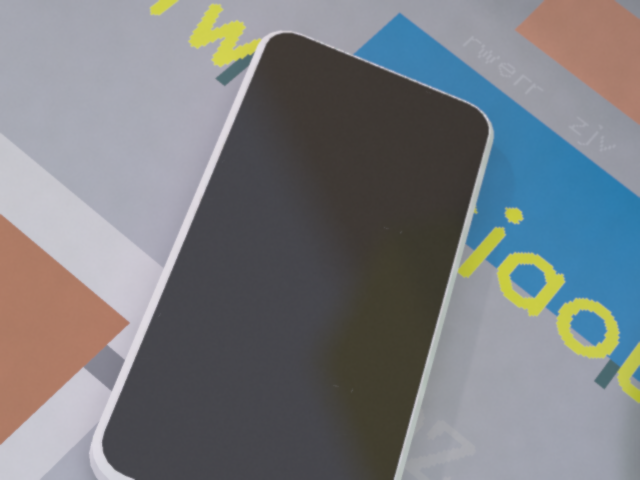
[request] How far apart are the spot at pixel [397, 347] and the phone @ [302, 280] in real space, point to point? In cm, please.
[reply] The distance is about 3.0 centimeters.
[request] what is distance of the phone @ [302, 280] to the camera
In cm, please.
[reply] The phone @ [302, 280] sits about 37.5 centimeters away.
[request] Say the depth of the spot at pixel [18, 268]. In cm, please.
[reply] Maybe 36.5 centimeters.
